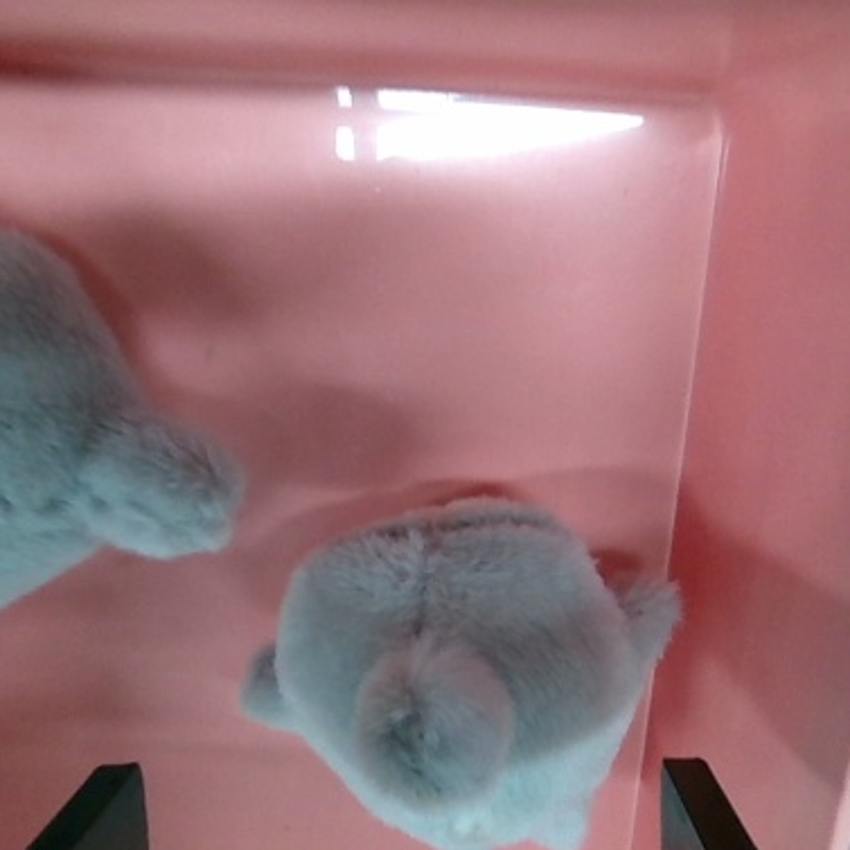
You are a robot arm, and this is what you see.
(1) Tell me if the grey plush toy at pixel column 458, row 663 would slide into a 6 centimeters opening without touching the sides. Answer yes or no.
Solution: no
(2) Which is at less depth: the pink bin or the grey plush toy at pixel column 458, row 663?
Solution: the grey plush toy
